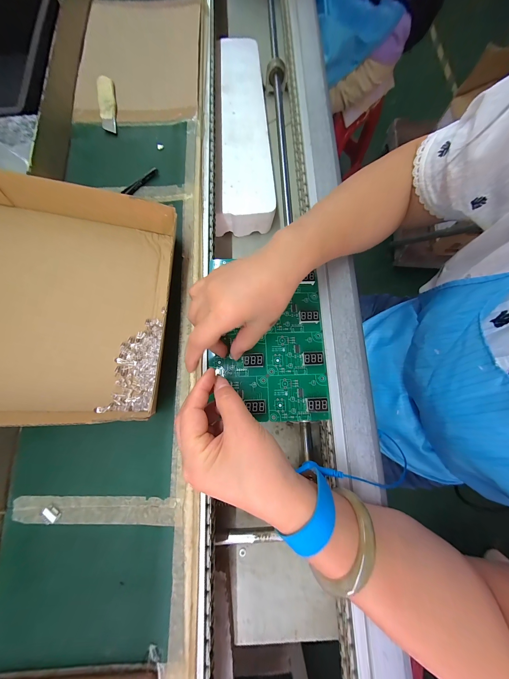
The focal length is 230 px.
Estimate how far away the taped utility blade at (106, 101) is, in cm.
35.0
